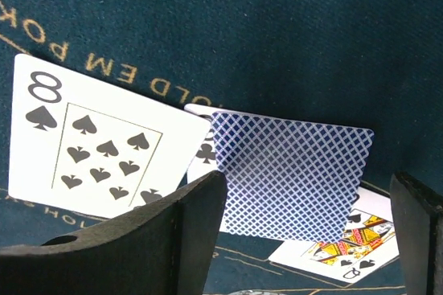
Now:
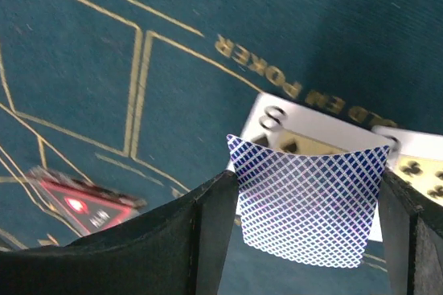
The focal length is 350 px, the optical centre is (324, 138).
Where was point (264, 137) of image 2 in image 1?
[46, 112]
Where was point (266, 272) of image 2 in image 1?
hidden
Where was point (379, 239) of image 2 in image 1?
[228, 231]
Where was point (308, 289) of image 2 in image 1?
hidden
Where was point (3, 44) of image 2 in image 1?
out of view
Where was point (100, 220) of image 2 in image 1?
out of view
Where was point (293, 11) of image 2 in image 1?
out of view
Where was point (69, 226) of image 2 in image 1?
out of view
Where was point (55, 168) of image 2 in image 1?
out of view
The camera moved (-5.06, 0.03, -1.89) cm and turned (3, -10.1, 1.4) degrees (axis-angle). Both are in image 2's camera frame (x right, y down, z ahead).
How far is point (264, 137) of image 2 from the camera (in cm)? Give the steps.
Same point in image 1: (46, 112)
Lens distortion: small
Without the rotation = (46, 112) rotated by (-3, 10.1, -1.4) degrees = (135, 138)
Parallax in x = 135 - 264 = -129 px
Pixels from centre = 135 - 324 = -189 px
Depth = (focal length × move right - pixels from centre × move ahead) / parallax = (350 × (-5.06) - (-189) × (-1.89)) / (-129) = (-1771 - 357.21) / (-129) = -2128.21 / (-129) = 16.5 cm
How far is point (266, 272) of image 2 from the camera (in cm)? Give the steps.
Same point in image 1: hidden, so can't triangulate
Depth ≈ 26.4 cm
